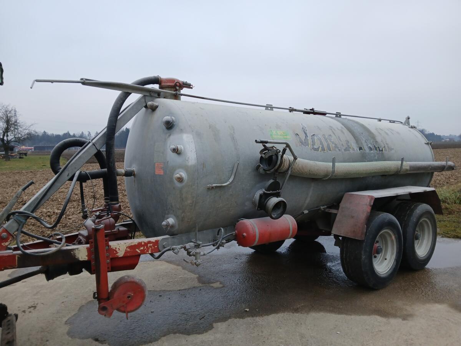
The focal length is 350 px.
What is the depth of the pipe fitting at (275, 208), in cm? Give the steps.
Edges: (275, 196), (275, 219)
Actual size ≈ 22.3 cm
Apparent size = 219 - 196 = 23 px
Depth = focal length · actual size / apparent size = 350 · 22.3 / 23 = 339.3 cm
